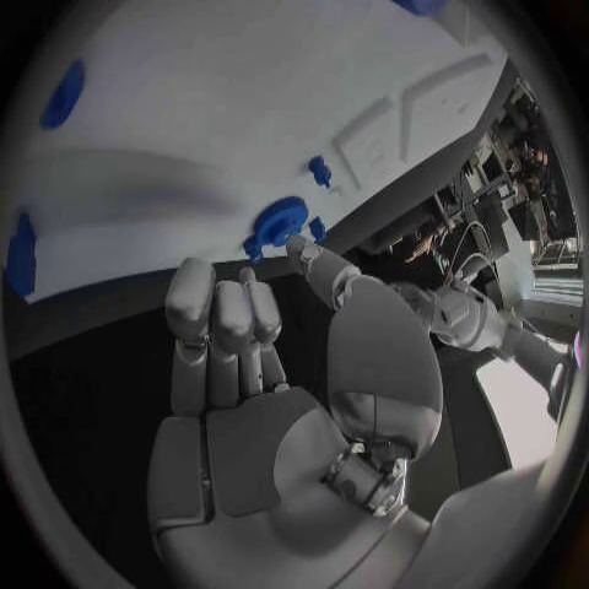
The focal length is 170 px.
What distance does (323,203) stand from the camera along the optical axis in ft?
0.646

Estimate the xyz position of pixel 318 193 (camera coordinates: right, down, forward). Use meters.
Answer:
(0.032, -0.089, 0.169)

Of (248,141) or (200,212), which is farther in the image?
(200,212)

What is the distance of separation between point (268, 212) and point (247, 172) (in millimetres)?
52

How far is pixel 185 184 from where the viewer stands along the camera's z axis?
0.269 feet

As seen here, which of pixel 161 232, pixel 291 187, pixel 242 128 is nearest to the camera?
pixel 242 128

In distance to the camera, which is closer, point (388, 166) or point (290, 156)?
point (290, 156)

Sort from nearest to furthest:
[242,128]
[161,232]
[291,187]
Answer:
[242,128]
[161,232]
[291,187]

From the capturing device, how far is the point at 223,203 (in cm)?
11.7

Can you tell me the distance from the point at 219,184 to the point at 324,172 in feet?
0.262

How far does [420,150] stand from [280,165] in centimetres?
20.2

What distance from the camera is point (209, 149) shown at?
0.070m

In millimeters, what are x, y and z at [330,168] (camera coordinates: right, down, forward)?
(39, -94, 137)

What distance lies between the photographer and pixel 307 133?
3.56 inches

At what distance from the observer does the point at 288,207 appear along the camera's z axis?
15.1 cm

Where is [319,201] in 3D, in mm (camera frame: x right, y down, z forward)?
(37, -89, 188)

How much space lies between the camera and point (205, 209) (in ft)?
0.364

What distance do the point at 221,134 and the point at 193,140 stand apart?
0.015 m

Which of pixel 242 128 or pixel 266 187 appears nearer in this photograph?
pixel 242 128

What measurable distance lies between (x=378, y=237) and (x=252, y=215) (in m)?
1.423

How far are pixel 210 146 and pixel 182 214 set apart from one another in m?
0.050

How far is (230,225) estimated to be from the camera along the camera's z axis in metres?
0.146

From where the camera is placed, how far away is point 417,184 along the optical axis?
0.292 meters
